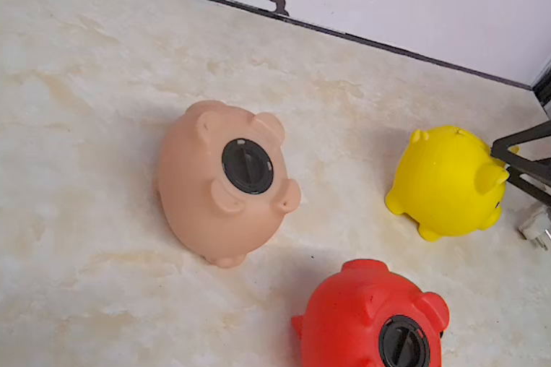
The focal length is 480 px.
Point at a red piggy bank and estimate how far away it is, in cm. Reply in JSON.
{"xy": [370, 327], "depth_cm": 32.7}
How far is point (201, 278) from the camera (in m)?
0.409
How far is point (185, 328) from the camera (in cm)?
38.2
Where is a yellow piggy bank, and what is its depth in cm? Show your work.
Pixel: (447, 186)
Endpoints: (398, 166), (500, 206)
Apparent size = √((500 - 398)² + (206 - 166)²) = 110 px
Physical size ≈ 10.7 cm
Depth = focal length × physical size / apparent size = 480 × 10.7 / 110 = 46.7 cm
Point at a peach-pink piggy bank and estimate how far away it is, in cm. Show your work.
Pixel: (225, 188)
Endpoints: (175, 234), (276, 118)
Apparent size = √((276 - 175)² + (234 - 118)²) = 154 px
Physical size ≈ 11.6 cm
Depth = focal length × physical size / apparent size = 480 × 11.6 / 154 = 36.2 cm
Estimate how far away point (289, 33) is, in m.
0.640
